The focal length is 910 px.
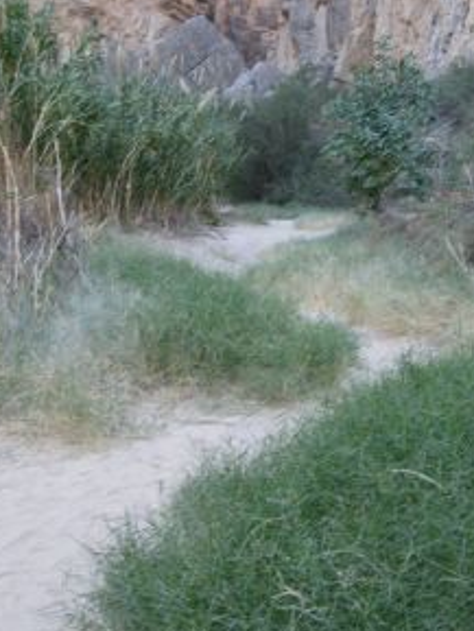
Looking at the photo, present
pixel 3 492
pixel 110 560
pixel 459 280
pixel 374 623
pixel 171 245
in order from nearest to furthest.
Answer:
pixel 374 623
pixel 110 560
pixel 3 492
pixel 459 280
pixel 171 245

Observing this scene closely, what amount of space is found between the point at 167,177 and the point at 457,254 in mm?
4099

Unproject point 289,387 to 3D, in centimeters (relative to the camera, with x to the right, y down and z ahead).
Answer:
(23, 31, 412)

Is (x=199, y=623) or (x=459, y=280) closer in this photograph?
(x=199, y=623)

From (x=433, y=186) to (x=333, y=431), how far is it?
6503 millimetres

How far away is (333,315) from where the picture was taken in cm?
557

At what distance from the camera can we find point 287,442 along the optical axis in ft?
10.3

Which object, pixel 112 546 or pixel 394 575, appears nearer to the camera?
pixel 394 575

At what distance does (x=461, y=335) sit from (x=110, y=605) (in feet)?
9.74

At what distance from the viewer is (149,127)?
29.7 feet

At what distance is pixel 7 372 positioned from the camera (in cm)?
404

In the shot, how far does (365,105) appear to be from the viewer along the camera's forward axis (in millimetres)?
10034

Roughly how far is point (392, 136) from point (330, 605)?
8.27m

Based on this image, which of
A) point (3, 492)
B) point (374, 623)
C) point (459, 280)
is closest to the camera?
point (374, 623)

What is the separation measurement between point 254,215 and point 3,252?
349 inches

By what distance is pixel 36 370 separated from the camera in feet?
13.4

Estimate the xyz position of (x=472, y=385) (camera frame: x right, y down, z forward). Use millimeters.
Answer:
(733, 212, 2906)

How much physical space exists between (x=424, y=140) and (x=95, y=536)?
729cm

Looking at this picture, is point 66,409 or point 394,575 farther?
point 66,409

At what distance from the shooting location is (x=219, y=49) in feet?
89.4

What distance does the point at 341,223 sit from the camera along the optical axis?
11.0 metres

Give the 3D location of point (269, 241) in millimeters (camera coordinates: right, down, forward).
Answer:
(373, -857, 10402)

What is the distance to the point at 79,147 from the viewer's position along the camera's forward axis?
7.55 m
